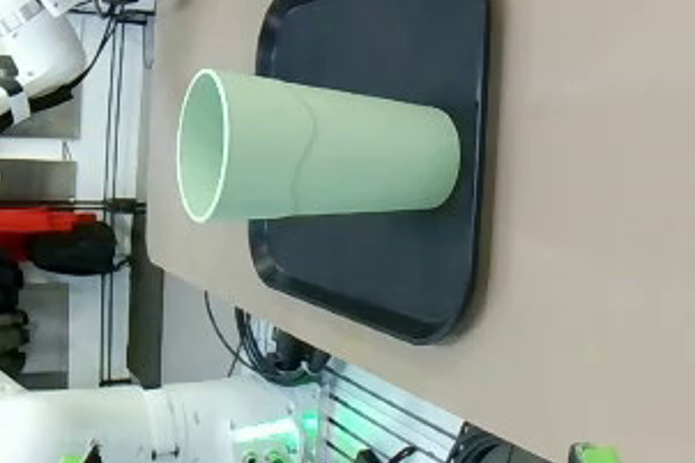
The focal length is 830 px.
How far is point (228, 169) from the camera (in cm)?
43.2
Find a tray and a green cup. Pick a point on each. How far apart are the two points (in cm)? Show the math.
Tray: at (392, 26), depth ≈ 57.8 cm
Green cup: at (270, 148), depth ≈ 44.2 cm
Difference across the image ≈ 13.0 cm
Depth difference = 57.8 − 44.2 = 13.6 cm
Total distance = √(difference across the image² + depth difference²) = √(13.0² + 13.6²) = 18.8 cm
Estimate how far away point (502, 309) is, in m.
0.474
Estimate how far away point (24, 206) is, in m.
4.136
